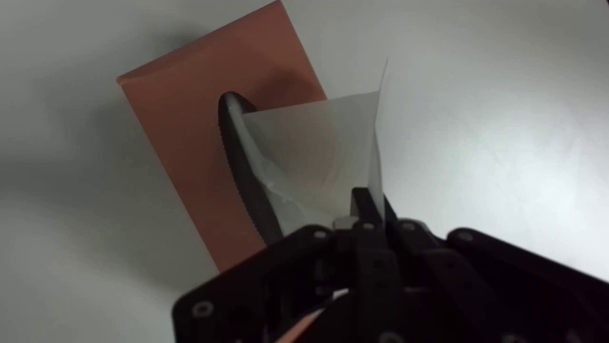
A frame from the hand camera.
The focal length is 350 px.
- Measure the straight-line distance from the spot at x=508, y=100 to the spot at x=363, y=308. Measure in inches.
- 14.3 inches.
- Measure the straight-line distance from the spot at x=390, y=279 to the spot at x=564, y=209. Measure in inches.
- 14.9 inches.
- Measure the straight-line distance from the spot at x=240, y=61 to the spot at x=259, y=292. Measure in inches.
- 6.7 inches.
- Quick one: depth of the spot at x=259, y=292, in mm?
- 93 millimetres.
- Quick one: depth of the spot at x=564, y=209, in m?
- 0.374 metres.
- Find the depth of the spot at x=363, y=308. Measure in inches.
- 3.1 inches.
